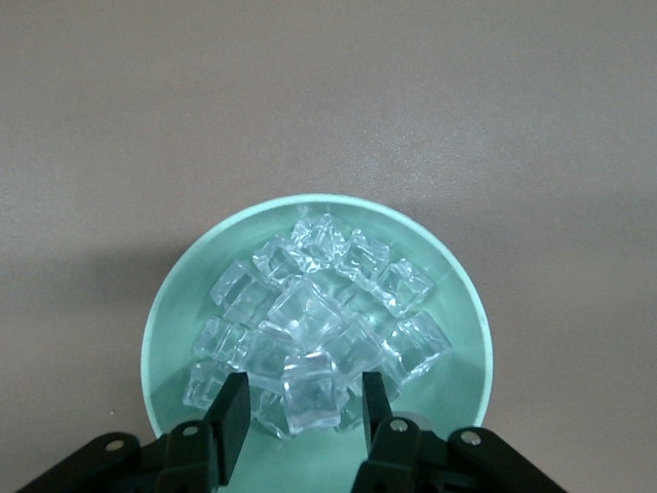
The bowl at (320, 459) doesn't move. Which direction in the frame, up or down, does the ice at (309, 385) have to travel to reach it?
a: down
b: up
a: down
Is the ice at (309, 385) less than 1.1 cm in width?
a: Yes
b: No
b: No
